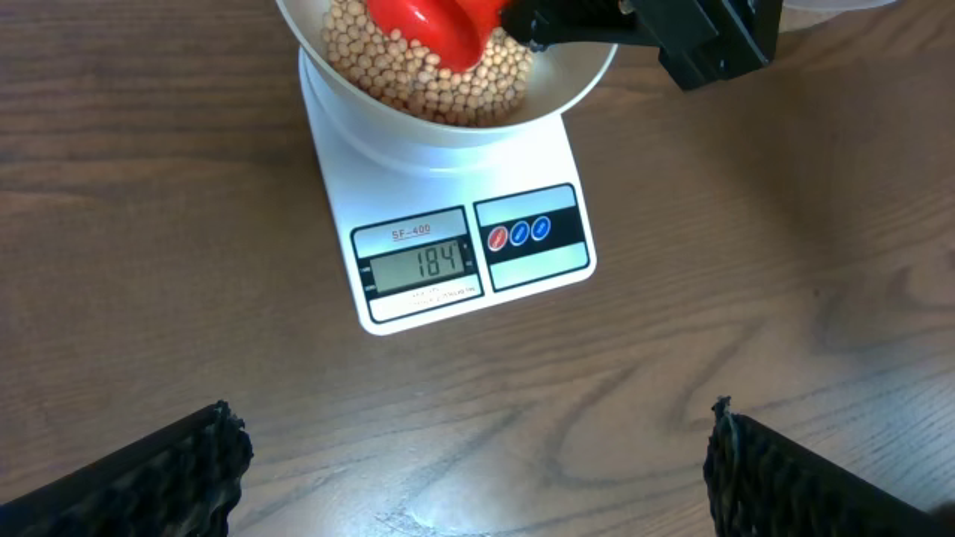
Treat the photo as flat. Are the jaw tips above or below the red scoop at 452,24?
Below
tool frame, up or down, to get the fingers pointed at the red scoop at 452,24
up
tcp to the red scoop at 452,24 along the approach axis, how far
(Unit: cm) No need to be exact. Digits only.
20
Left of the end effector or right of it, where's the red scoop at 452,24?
left
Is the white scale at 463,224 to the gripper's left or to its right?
left
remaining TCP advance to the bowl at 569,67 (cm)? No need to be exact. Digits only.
20
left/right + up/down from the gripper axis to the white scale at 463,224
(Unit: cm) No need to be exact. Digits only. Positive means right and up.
[-1, -3]
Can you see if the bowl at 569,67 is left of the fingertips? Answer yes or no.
No
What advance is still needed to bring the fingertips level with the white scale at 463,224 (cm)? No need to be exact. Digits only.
20
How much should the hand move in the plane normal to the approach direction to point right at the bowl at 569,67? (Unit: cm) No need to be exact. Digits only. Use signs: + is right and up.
[5, 6]
